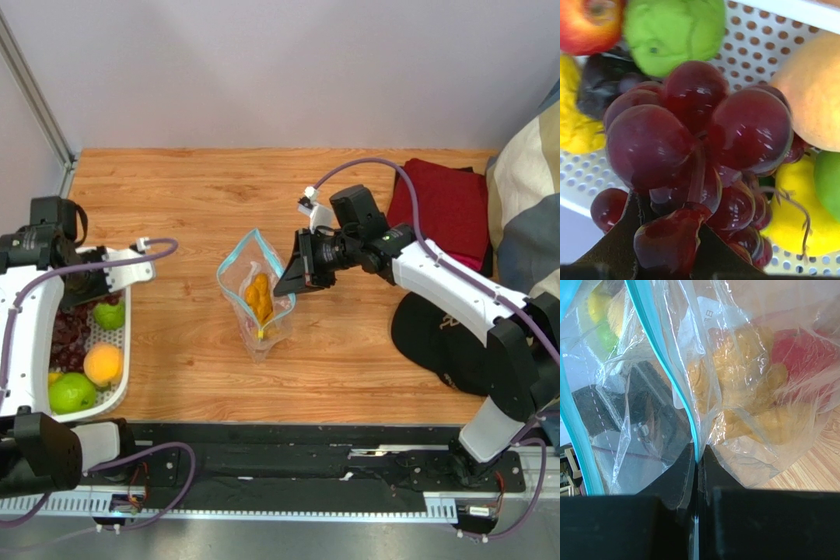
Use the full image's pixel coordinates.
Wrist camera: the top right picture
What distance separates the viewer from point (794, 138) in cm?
26.2

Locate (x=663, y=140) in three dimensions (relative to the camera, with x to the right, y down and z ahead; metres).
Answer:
(-0.010, 0.000, 0.098)

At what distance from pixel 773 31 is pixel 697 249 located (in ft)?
0.71

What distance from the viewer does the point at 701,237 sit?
0.10m

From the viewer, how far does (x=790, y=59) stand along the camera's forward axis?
0.23m

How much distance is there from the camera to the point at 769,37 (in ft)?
0.89

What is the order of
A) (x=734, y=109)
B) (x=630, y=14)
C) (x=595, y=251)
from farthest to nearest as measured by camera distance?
(x=630, y=14)
(x=734, y=109)
(x=595, y=251)

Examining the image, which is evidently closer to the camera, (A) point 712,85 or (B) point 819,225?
(A) point 712,85

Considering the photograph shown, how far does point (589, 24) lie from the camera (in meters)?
0.23

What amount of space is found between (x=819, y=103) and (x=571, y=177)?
0.807ft

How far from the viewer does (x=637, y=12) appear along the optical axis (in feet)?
0.72

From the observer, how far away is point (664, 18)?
213 mm

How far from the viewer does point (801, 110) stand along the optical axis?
21.3cm

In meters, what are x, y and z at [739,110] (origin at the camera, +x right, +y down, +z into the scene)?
(0.011, -0.008, 0.106)

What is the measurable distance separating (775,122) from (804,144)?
168 mm

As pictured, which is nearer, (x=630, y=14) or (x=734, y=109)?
(x=734, y=109)

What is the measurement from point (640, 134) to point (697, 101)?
0.085 ft
